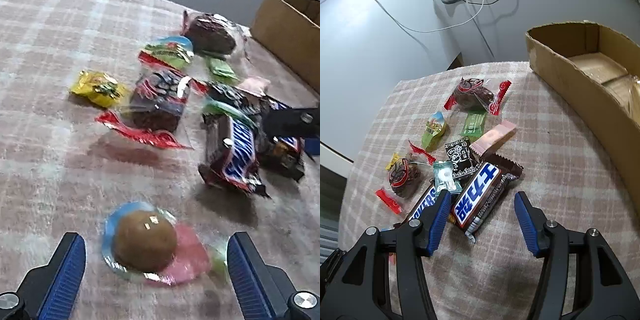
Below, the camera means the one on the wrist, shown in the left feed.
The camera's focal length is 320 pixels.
Estimate the true distance between the round brown sweet @ (144, 239) and the surface at (45, 73). Going straight from the round brown sweet @ (144, 239) to the surface at (45, 73) covers 5.6 inches.
what depth is the round brown sweet @ (144, 239) at The camera depth at the round brown sweet @ (144, 239) is 5.2 inches.
Depth to the surface at (45, 73), please. From where the picture was taken, the surface at (45, 73) is about 8.2 inches away.
how about the surface at (315, 151), is it farther than 20 inches from the camera
Return a boolean. False
Compute the depth of the surface at (116, 72) in camera coordinates. The estimated depth of the surface at (116, 72) from the camera is 9.1 inches.
distance camera the surface at (75, 281) The distance between the lens and the surface at (75, 281) is 4.1 inches.
